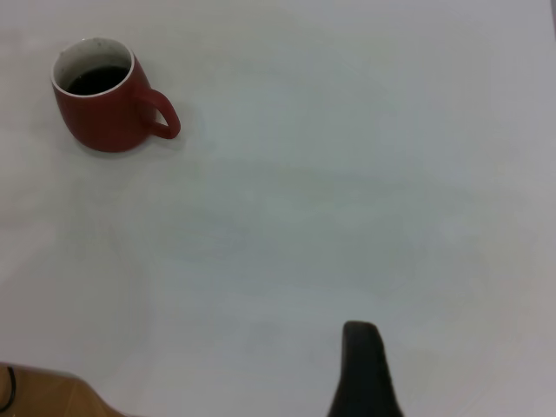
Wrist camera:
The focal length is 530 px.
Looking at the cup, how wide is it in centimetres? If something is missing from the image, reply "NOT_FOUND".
9.6 centimeters
